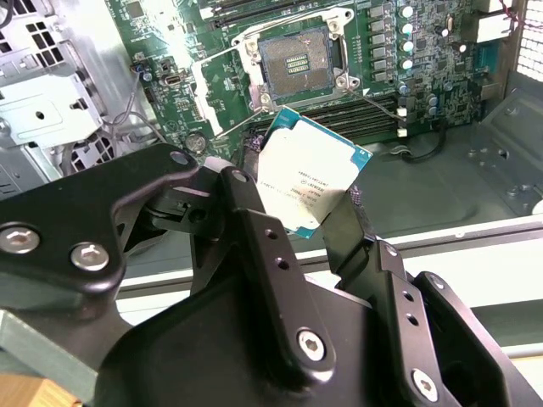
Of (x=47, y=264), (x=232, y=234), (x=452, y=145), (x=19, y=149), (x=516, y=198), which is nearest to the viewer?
(x=47, y=264)

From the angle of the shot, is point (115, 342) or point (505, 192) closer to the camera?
point (115, 342)

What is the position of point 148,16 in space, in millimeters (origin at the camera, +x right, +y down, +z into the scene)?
(-101, -153, 275)

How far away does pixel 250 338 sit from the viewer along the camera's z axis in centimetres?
6.7

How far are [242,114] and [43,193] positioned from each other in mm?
262

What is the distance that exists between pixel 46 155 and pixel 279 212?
0.705 ft

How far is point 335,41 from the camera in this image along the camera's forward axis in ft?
0.919

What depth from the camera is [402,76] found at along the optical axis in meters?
0.295

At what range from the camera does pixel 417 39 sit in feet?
0.913

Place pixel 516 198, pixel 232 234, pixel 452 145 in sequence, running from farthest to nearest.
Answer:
pixel 452 145 → pixel 516 198 → pixel 232 234

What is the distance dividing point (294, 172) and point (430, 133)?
0.786 ft

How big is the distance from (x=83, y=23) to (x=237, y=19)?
0.460ft

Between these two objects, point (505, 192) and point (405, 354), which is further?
point (505, 192)

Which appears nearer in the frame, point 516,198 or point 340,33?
point 516,198

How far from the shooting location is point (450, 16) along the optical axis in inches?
10.54

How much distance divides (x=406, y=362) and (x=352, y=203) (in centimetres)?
7.9

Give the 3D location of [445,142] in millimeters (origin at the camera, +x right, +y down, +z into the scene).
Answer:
(162, -55, 309)

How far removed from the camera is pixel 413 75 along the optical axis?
0.295 meters

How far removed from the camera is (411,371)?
0.068 metres

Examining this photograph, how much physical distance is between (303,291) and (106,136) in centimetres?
32.7

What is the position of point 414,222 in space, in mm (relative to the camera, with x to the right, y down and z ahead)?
(100, 15, 233)

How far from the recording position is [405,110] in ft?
0.969

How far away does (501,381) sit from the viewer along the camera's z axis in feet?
0.258
